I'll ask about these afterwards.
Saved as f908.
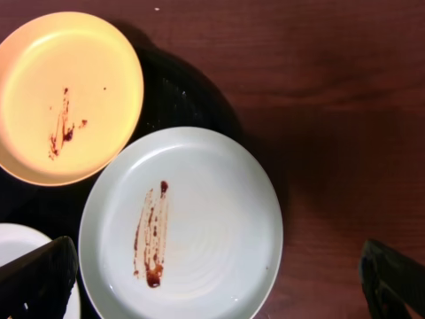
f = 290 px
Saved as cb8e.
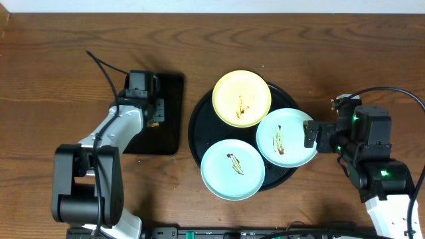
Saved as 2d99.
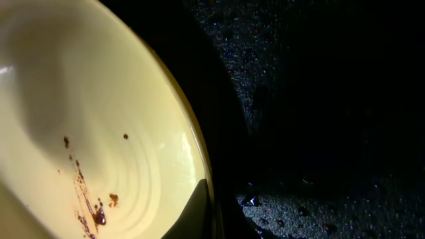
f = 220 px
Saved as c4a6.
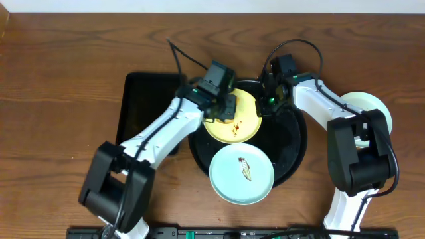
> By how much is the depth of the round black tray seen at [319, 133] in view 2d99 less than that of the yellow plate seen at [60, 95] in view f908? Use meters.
0.241 metres.
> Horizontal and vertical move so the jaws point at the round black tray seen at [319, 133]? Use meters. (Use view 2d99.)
Right by 0.039 metres / up by 0.034 metres.
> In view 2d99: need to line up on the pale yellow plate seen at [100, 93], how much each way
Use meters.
Left by 0.055 metres / up by 0.038 metres.
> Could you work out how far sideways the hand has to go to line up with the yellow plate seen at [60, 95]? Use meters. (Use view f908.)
Left by 0.173 metres.
